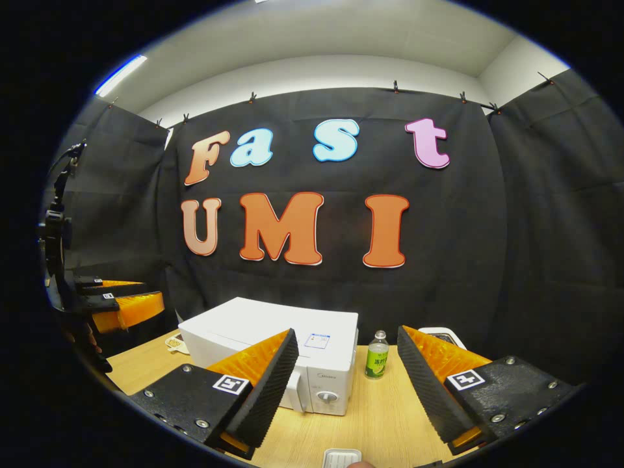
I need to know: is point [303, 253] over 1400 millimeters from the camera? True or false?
false

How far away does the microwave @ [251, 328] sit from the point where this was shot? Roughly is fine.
~433 millimeters

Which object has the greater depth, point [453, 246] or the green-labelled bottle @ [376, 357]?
point [453, 246]

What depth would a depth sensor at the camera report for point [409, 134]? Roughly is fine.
~707 millimeters

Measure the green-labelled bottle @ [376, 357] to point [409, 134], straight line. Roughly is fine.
~934 millimeters

